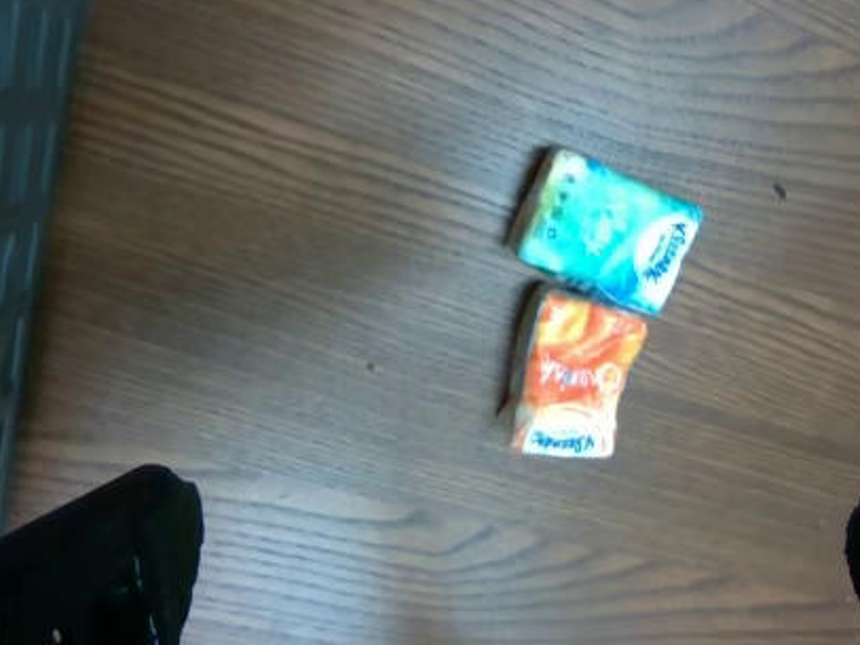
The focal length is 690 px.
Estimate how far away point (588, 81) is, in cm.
31.7
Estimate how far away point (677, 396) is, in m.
0.356
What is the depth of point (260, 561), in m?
0.332
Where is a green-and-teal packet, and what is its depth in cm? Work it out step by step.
Pixel: (603, 231)
Edges: (527, 199), (678, 266)
Size in the image = sqrt((678 - 527)^2 + (266 - 199)^2) = 165 px
Physical size: about 7.5 cm
Depth = focal length * physical size / size in the image = 690 * 7.5 / 165 = 31.4 cm
